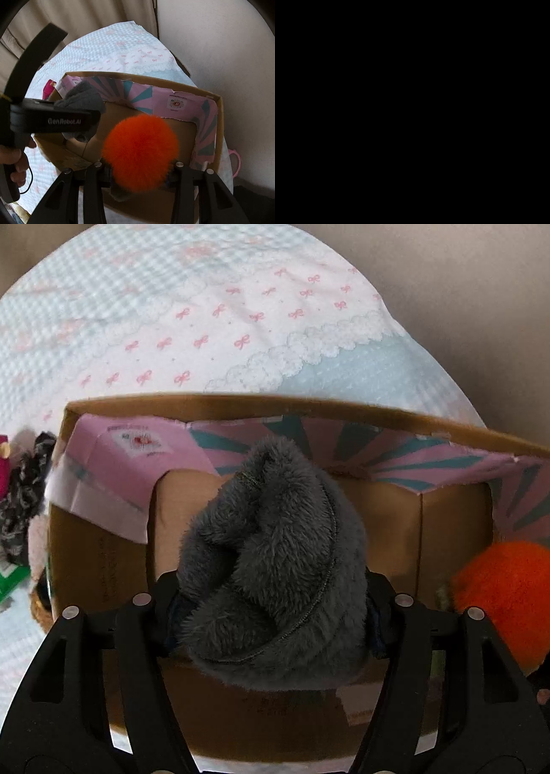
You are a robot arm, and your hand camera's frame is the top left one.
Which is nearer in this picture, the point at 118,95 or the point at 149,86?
the point at 149,86

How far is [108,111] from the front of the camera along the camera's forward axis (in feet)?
0.72

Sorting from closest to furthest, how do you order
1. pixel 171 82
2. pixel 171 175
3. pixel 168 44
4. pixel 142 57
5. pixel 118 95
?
pixel 171 175, pixel 171 82, pixel 118 95, pixel 142 57, pixel 168 44

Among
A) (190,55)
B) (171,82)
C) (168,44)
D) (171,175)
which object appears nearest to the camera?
(171,175)

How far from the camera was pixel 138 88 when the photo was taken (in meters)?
0.15

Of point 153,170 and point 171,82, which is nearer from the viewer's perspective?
point 153,170

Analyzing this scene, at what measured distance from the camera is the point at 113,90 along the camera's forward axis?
0.585 feet

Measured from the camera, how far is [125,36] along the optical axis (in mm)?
360

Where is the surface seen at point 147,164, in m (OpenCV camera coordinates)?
(0.007, 0.036, 0.073)

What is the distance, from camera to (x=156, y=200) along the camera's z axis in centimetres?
13.5

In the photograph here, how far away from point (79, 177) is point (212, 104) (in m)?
0.16

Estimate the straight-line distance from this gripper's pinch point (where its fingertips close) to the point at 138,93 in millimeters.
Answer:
78

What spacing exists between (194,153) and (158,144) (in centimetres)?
10.7

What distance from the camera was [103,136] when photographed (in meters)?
0.20

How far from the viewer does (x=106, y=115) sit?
21.8 centimetres

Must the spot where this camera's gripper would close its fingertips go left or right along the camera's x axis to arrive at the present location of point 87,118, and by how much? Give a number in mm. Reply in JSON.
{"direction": "left", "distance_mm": 60}

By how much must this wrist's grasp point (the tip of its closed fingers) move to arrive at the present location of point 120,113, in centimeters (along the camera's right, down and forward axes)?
(-3.5, -4.3, 8.4)

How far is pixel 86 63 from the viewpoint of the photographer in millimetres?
333

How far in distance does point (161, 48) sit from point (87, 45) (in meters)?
0.36

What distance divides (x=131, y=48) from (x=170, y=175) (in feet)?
1.24

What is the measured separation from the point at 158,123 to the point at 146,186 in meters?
0.06

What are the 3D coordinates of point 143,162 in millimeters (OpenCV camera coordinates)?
(5, 35, 74)

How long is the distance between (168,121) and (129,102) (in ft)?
0.26

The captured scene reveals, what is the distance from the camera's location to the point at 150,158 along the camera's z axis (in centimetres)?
7.5

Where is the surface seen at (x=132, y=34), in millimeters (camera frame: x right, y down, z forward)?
(-24, -362, 360)

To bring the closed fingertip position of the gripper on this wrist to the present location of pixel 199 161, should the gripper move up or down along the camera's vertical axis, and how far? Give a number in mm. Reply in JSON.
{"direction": "down", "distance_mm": 24}

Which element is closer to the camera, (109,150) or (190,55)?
(109,150)
